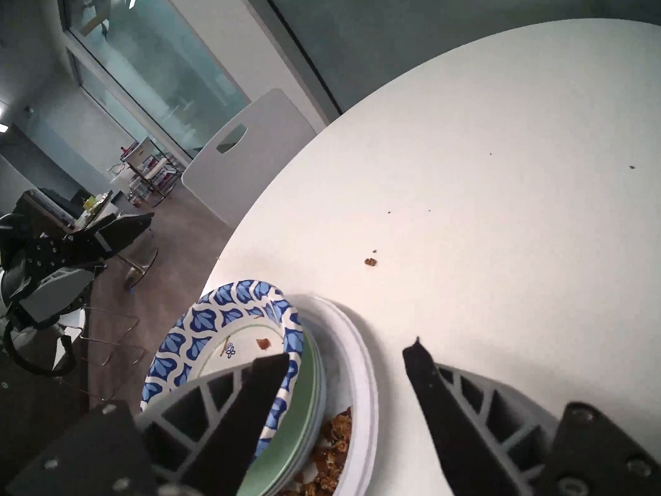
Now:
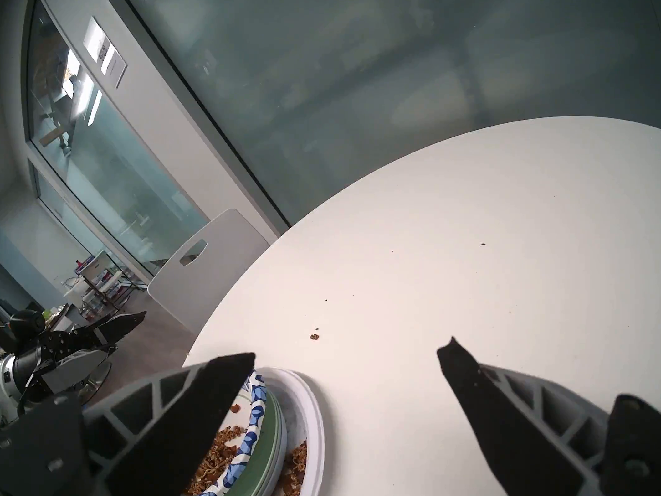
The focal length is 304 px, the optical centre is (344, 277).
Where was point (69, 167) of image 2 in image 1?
[111, 54]
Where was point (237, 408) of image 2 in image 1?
[266, 344]
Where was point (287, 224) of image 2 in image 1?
[337, 109]
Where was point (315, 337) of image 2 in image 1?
[371, 262]
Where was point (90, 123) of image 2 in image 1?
[131, 6]
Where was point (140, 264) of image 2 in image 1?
[184, 151]
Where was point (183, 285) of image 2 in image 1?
[220, 176]
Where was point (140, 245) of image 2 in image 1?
[183, 131]
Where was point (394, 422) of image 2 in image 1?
hidden
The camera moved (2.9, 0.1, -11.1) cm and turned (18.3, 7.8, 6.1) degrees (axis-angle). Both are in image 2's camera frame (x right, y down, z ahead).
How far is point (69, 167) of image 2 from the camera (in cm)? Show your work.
Match in image 1: (111, 54)
Lens distortion: too large to triangulate
Depth by eye ≈ 274.7 cm
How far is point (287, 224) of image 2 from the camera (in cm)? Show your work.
Match in image 1: (337, 109)
Lens distortion: small
With the camera's turn undone = (337, 109) rotated by (-18.3, -7.8, -6.1) degrees = (287, 222)
Parallax in y = 222 - 224 = -2 px, too small to triangulate
Depth by eye ≈ 141.5 cm
